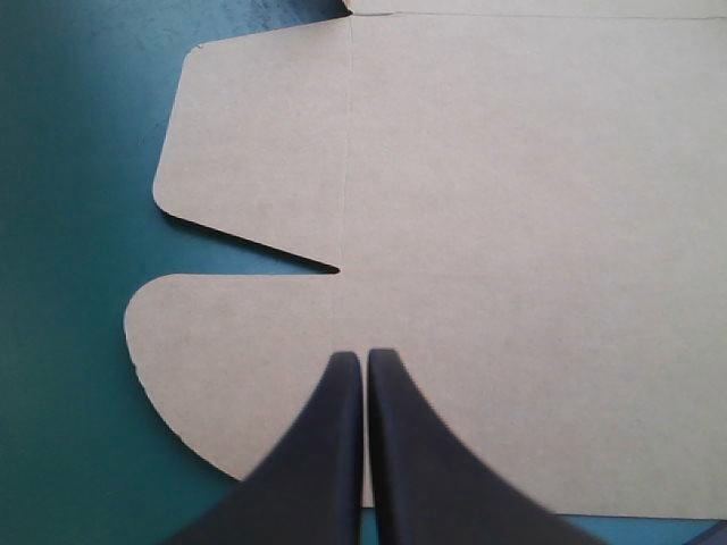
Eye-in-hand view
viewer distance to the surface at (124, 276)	264 mm
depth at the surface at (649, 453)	230 mm
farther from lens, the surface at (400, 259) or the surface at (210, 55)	the surface at (210, 55)
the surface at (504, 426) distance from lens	240 mm
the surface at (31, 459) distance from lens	227 mm
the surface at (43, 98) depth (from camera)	315 mm
